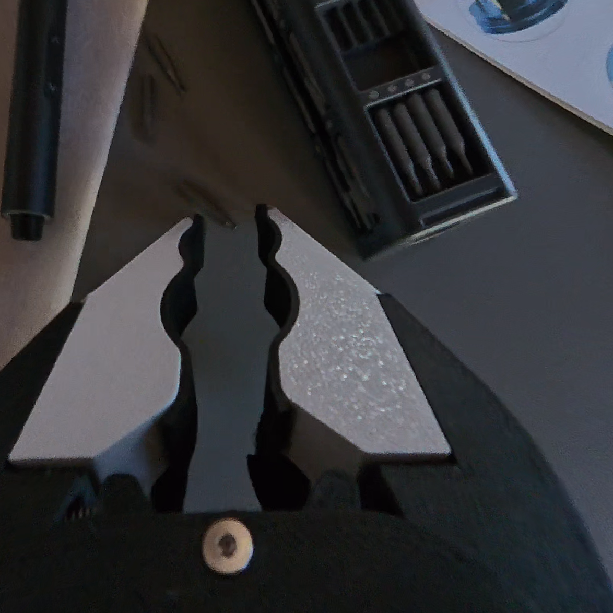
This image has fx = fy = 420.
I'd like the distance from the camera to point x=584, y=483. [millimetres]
165

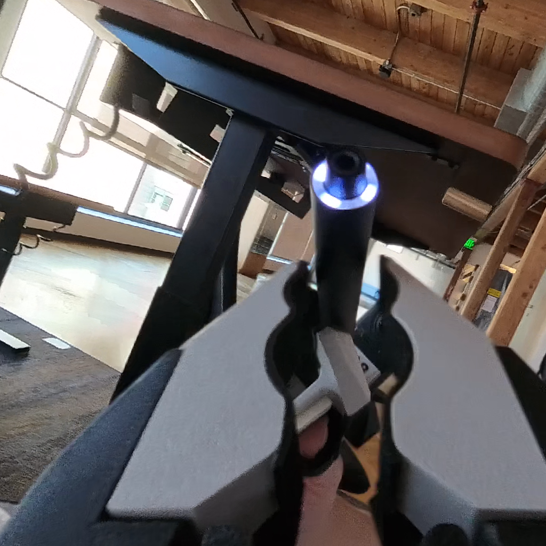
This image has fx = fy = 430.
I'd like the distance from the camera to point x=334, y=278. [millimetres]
128

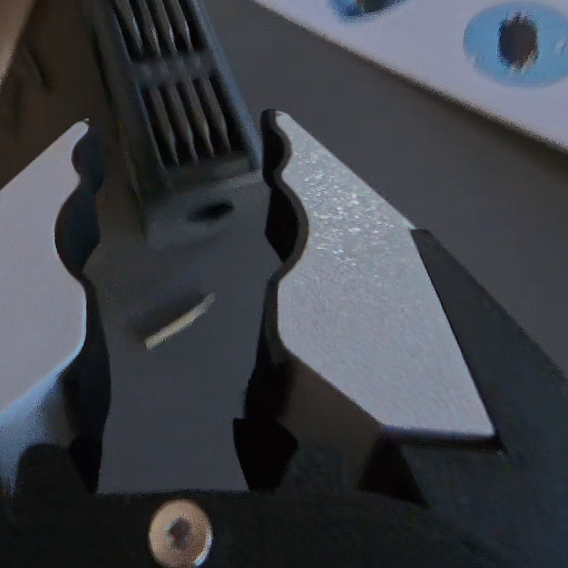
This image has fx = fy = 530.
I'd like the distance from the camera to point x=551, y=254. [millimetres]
193

